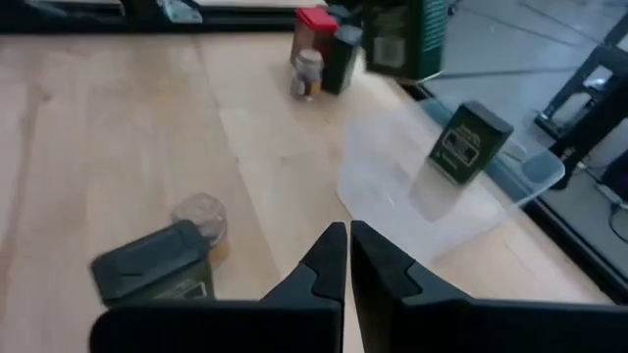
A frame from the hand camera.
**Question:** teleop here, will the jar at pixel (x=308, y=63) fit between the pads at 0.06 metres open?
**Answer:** Yes

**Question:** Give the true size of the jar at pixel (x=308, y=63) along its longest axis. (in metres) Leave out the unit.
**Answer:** 0.067

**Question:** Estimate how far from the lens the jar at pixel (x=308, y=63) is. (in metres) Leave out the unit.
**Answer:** 0.420

